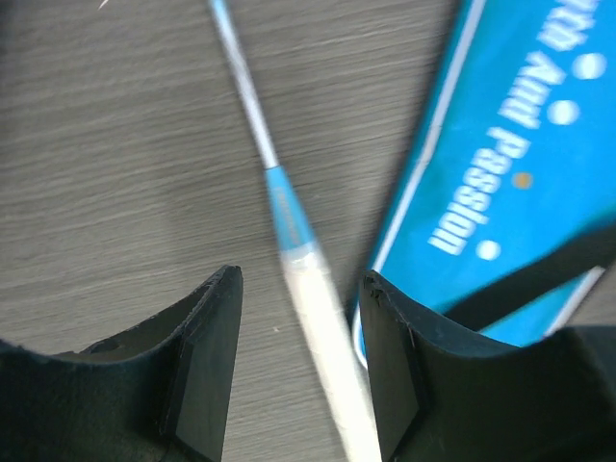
- lens-to-spot at pixel <430, 316> distance (m): 0.097
- the spot at pixel <218, 443> to the spot at pixel <493, 303> straight line (m): 0.152
- estimated depth of the spot at pixel <218, 443> (m): 0.111
- measured depth of the spot at pixel <61, 19> (m): 0.188
- the spot at pixel <474, 47> depth estimate (m): 0.187
